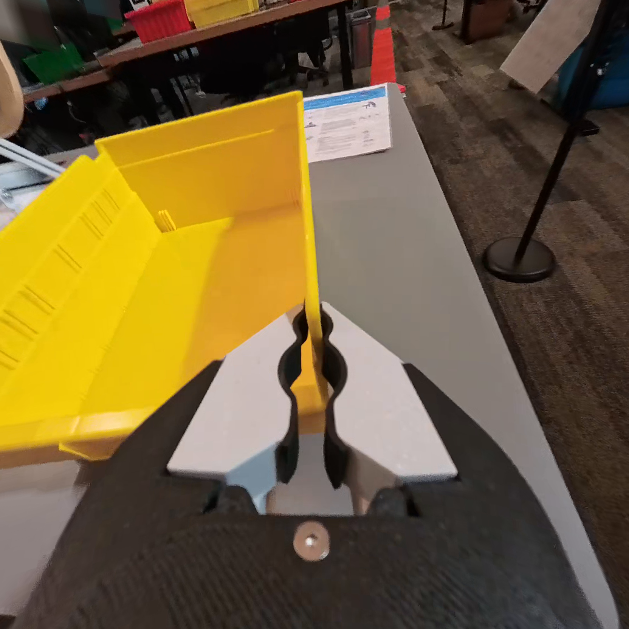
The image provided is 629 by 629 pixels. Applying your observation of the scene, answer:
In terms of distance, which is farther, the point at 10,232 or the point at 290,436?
the point at 10,232

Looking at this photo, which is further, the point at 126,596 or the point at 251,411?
the point at 251,411

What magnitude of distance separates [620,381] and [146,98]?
2609mm

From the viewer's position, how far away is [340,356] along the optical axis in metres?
0.098

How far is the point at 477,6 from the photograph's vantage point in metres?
3.156

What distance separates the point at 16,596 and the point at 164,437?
0.622 feet

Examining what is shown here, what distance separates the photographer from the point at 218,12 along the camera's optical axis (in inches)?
56.17

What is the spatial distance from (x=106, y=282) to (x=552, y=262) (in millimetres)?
1353

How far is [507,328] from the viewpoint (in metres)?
1.021

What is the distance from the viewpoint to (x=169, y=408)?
7.7 centimetres

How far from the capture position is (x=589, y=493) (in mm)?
694

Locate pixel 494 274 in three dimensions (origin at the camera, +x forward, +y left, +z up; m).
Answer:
(1.181, -0.691, 0.144)

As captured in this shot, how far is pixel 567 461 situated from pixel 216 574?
3.308ft

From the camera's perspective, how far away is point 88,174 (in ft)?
0.914

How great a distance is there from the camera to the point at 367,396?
0.267 feet

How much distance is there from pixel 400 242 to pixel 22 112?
417 millimetres

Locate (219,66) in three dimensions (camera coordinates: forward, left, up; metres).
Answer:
(1.613, 0.483, 1.241)

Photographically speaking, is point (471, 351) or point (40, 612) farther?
point (471, 351)

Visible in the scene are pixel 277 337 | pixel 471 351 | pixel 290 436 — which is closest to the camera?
pixel 290 436

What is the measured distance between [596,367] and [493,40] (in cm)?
380.3

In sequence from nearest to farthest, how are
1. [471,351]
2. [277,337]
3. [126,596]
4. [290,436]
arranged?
[126,596] → [290,436] → [277,337] → [471,351]

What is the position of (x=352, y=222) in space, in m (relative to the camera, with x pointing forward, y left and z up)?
(0.319, -0.039, 0.092)

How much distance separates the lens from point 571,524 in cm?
13.2
